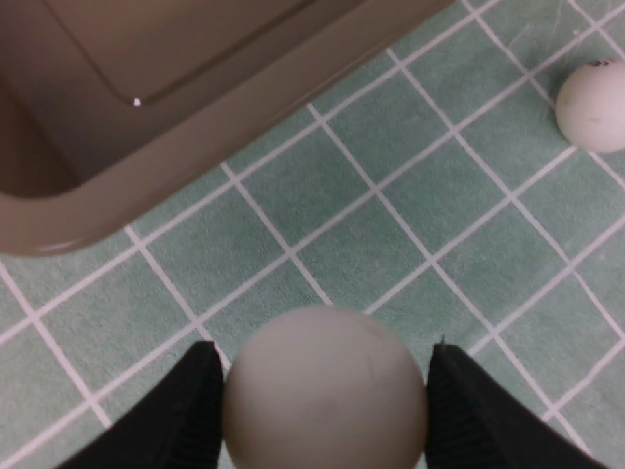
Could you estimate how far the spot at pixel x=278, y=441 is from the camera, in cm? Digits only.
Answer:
9.7
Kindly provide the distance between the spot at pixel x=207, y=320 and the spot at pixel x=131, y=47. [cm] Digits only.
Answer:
12.4
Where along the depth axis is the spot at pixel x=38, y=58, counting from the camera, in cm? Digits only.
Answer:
25.1
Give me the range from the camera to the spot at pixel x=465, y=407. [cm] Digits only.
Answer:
9.2
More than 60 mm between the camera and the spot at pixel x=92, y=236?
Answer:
yes
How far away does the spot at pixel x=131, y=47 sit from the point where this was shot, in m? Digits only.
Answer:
0.258
